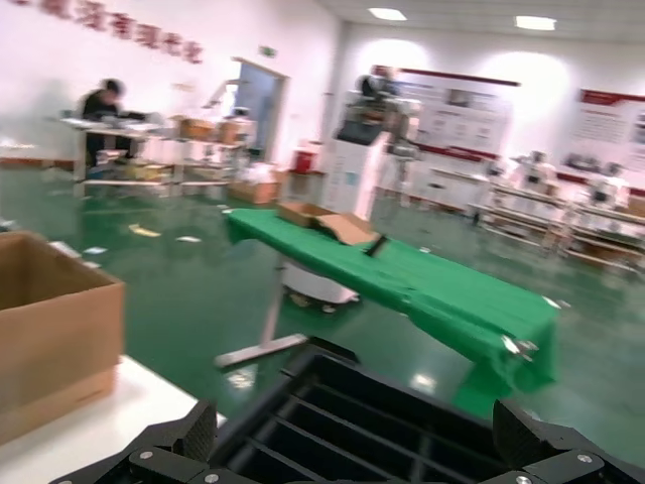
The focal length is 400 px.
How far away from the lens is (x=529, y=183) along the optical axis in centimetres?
550.8

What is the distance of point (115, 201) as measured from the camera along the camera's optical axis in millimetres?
3992

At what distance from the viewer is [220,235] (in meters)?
3.625

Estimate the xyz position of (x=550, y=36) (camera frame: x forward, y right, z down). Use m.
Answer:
(5.424, 3.141, -2.885)

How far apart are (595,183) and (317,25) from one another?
509.2 cm

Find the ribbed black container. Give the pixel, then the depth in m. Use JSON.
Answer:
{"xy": [343, 413], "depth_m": 0.426}

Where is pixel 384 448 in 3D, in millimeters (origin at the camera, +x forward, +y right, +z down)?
(385, 59, 200)

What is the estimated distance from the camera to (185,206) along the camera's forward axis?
433.0 centimetres

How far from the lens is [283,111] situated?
685.2 centimetres

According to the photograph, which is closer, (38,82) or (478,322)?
(478,322)

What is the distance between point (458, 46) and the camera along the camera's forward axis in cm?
595.4

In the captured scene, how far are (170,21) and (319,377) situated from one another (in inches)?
227.93

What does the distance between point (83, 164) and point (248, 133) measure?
7.230 feet

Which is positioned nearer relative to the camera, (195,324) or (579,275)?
(195,324)

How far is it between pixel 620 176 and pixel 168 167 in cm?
591.9

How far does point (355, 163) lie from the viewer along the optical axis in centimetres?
241.1

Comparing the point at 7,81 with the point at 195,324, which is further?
the point at 7,81

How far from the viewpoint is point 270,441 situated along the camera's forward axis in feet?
1.203
